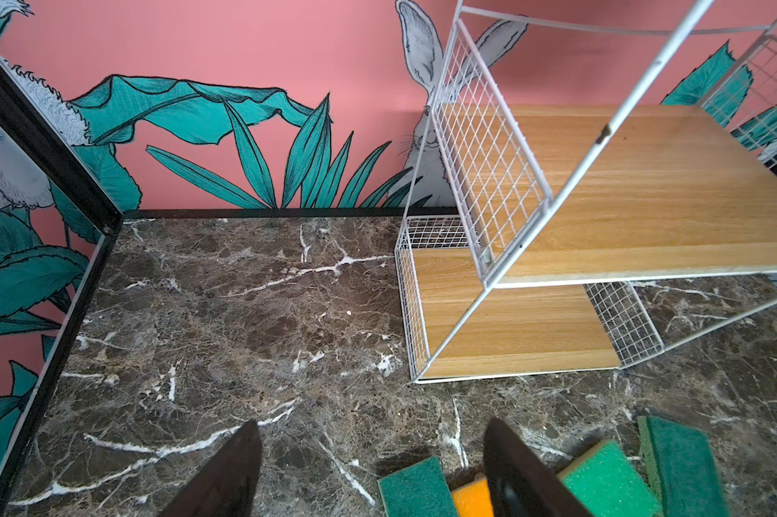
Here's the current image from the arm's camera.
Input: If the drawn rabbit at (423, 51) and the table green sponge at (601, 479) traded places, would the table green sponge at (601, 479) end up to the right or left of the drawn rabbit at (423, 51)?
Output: left
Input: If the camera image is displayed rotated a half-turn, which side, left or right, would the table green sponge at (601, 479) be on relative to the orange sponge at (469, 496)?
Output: left
